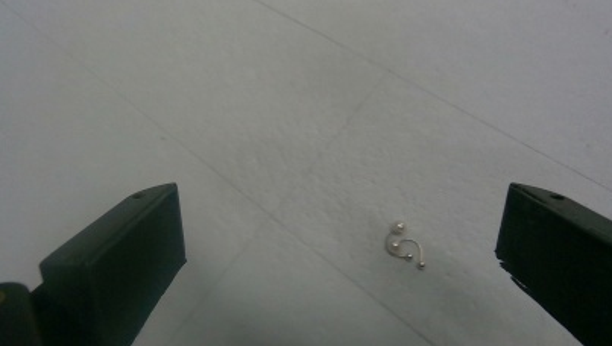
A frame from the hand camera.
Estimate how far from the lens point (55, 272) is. 5.7 centimetres
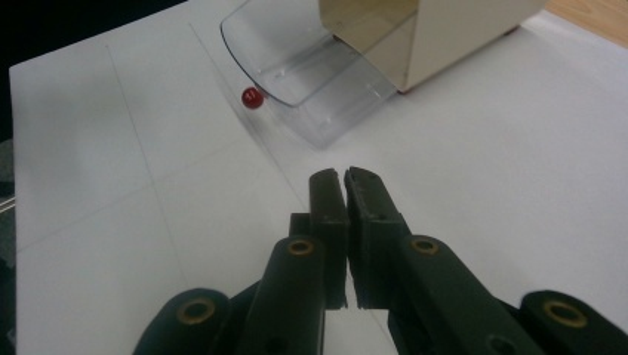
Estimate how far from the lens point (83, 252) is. 22.9 centimetres
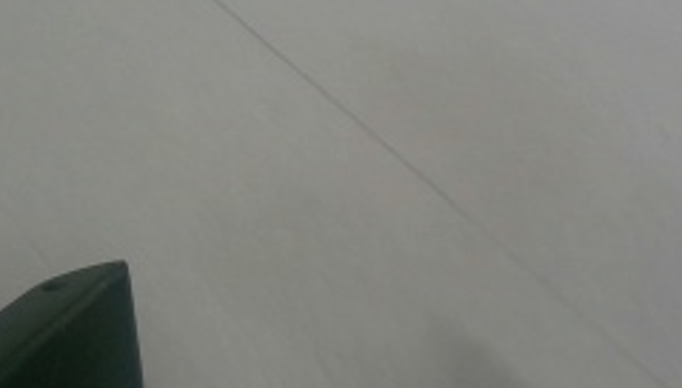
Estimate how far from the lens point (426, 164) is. 18.0 centimetres
